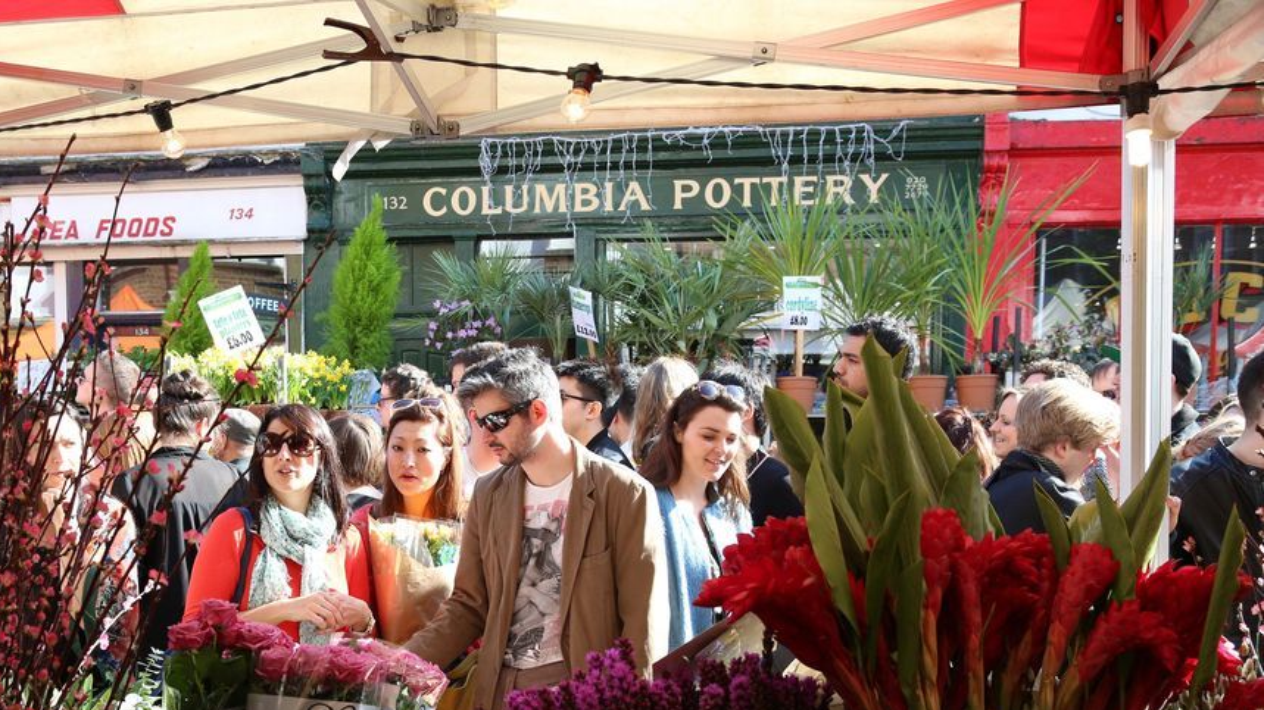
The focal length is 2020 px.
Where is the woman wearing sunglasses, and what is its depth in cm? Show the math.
Pixel: (698, 494)
Edge pixels: (682, 643), (707, 381)
Span in pixels = sqrt((707 - 682)^2 + (643 - 381)^2) = 263 px
Actual span ≈ 64.2 cm
Depth = focal length * actual span / span in pixels = 2020 * 64.2 / 263 = 493.1 cm
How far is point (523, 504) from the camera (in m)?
4.260
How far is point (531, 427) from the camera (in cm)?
422.3
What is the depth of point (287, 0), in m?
4.580
